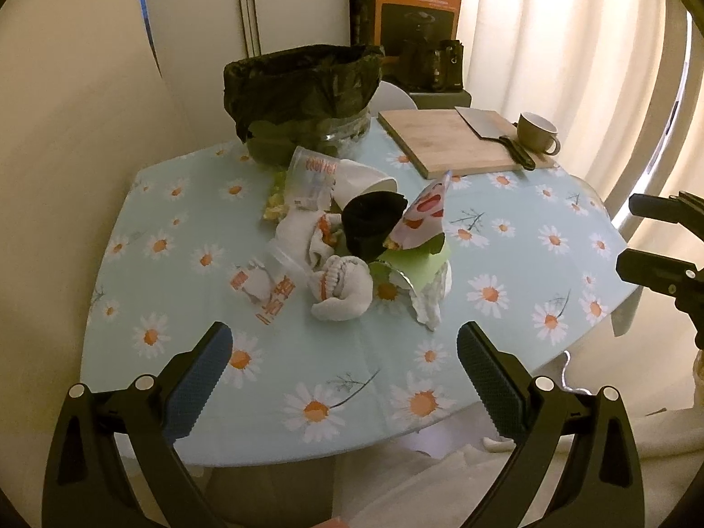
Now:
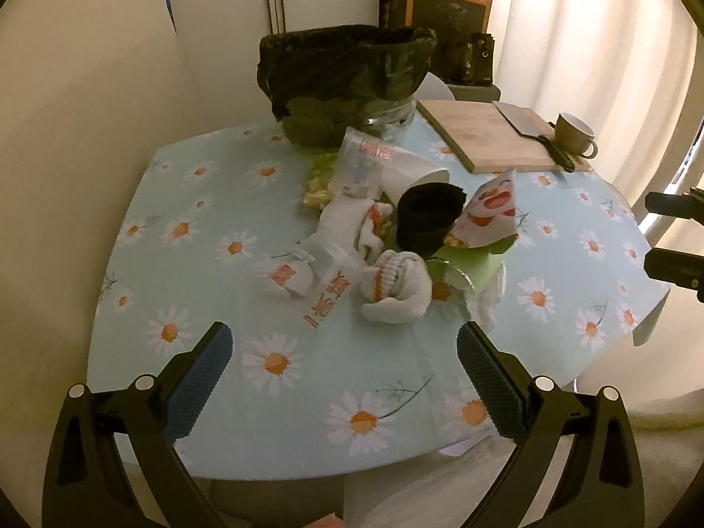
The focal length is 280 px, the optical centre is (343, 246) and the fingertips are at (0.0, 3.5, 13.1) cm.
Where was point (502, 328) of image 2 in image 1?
[449, 323]
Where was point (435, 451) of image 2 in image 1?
[387, 441]
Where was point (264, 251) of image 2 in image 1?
[230, 261]
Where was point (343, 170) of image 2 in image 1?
[297, 185]
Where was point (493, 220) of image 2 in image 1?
[423, 221]
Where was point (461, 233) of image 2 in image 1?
[397, 236]
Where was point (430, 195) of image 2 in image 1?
[374, 203]
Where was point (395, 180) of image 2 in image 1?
[345, 191]
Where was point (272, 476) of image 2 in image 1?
[238, 461]
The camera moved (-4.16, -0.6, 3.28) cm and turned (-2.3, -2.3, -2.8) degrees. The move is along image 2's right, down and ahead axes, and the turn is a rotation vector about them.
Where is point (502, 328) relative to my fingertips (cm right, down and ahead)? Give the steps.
In image 1: (449, 323)
Lens distortion: too large to triangulate
Estimated depth ≈ 25.5 cm
Right of the camera ≈ 16.9 cm
Down from the camera ≈ 8.7 cm
Offset = (right, down, depth) - fingertips = (16.9, 8.7, 25.5) - (0.0, 3.5, 13.1) = (16.9, 5.2, 12.4) cm
Between the fingers? no
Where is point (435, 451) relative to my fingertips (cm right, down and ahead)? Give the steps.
In image 1: (387, 441)
Lens distortion: too large to triangulate
Estimated depth ≈ 18.9 cm
Right of the camera ≈ 8.1 cm
Down from the camera ≈ 18.1 cm
Offset = (right, down, depth) - fingertips = (8.1, 18.1, 18.9) - (0.0, 3.5, 13.1) = (8.1, 14.6, 5.8) cm
Between the fingers? no
